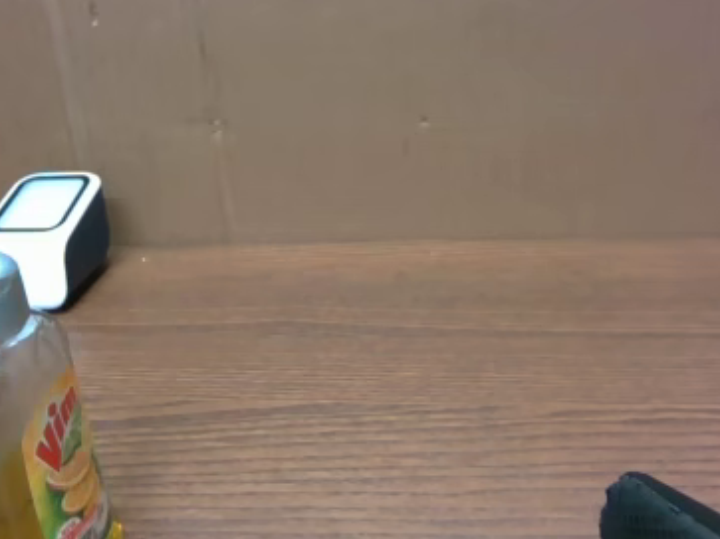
(1) From the camera, how far is the point at <78, 64>? Give it in inches. Reply in plain English.
Solution: Somewhere near 22.8 in.
(2) Give the depth of the point at <50, 536> relative to the camera. Give it in inches. Reply in plain English.
Solution: That's 10.1 in.
(3) The point at <50, 536> and the point at <423, 48>: distance? Give it in inches. Reply in plain English.
Solution: roughly 18.3 in
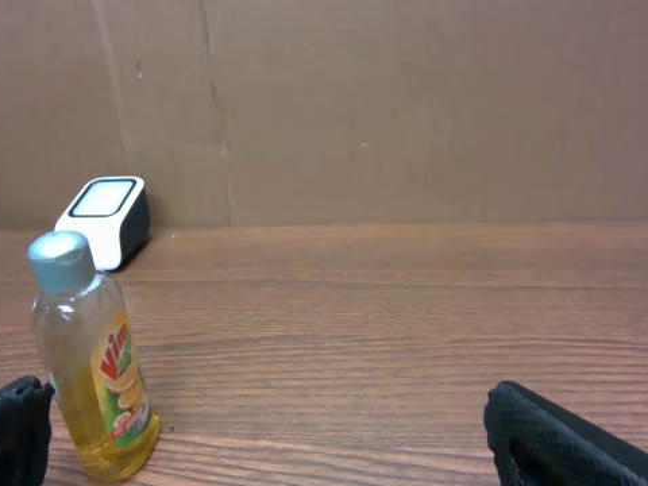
(4) From the camera, how far is the point at <624, 362>? Give it in inches. Reply in plain English.
Solution: Somewhere near 14.7 in.
(5) Give the depth of the point at <3, 263> relative to the camera. Give it in inches. Reply in plain English.
Solution: That's 21.8 in.
(6) The point at <366, 231> and the point at <60, 431>: distance? Give it in inches. Reply in plain English.
Solution: roughly 16.8 in
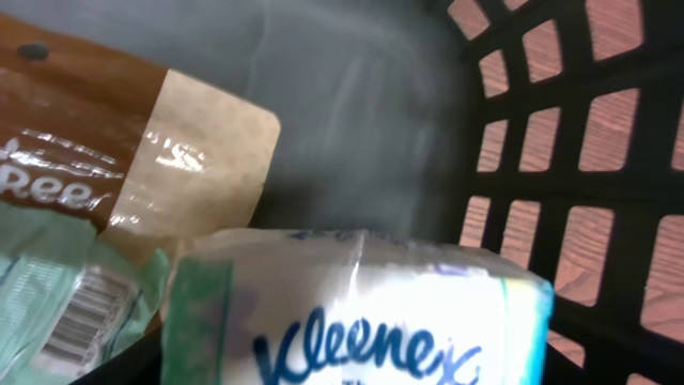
(7) From the camera, how far is the point at <664, 309>? Give it in inches. Reply in plain English.
Solution: Somewhere near 8.9 in.
(8) Give the depth of the point at <593, 143> relative to the camera. Give it in inches. Reply in plain English.
Solution: That's 8.3 in.
(9) The point at <593, 143> and the point at <664, 309>: distance? Give it in inches. Reply in plain English.
Solution: roughly 4.8 in
